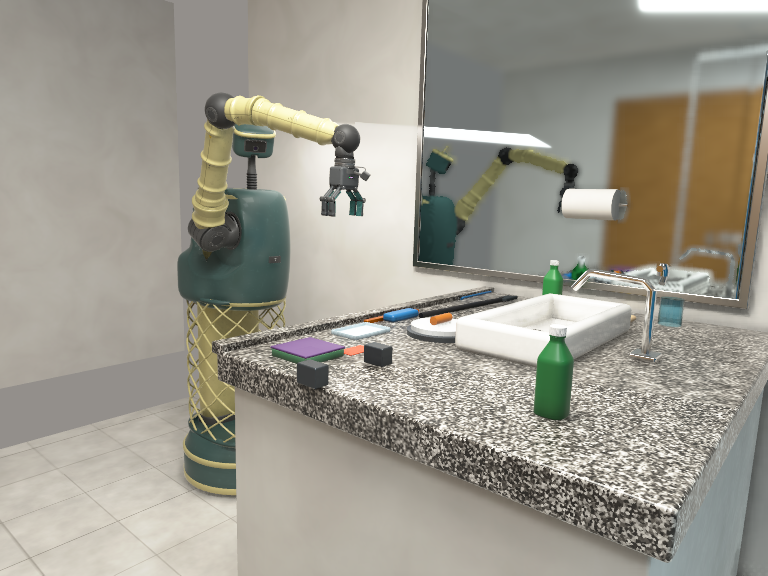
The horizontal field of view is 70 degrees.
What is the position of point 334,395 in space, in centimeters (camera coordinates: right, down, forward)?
(-10.1, 21.9, 112.2)

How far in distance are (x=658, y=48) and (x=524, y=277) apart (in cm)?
93.4

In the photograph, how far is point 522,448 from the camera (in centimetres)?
88.7

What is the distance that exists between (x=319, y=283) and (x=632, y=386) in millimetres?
2132

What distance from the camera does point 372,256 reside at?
111.66 inches

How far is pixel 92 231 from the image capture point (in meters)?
3.762

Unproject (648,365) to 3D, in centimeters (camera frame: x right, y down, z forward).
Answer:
(65.7, 19.2, 136.7)

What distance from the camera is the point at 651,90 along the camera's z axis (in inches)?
74.32

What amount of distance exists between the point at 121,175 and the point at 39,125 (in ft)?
1.871

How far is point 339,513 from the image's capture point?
1.195 metres

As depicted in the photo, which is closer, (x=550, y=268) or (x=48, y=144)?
(x=550, y=268)

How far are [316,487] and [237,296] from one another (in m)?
1.185

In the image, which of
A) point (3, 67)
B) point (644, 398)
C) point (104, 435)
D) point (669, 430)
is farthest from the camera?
point (3, 67)

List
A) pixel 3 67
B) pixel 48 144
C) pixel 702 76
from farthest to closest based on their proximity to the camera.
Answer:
pixel 48 144 > pixel 3 67 > pixel 702 76

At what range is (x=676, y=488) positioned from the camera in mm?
776

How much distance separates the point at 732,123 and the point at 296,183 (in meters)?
2.138

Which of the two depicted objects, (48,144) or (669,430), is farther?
(48,144)

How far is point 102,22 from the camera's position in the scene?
3644 mm

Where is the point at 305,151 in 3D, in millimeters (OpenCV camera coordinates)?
(-439, -763, 3079)

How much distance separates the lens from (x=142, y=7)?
3.827 m

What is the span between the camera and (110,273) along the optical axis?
12.761 ft

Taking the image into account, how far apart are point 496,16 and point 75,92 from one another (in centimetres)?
280.8

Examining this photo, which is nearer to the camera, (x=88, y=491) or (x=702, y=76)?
(x=702, y=76)
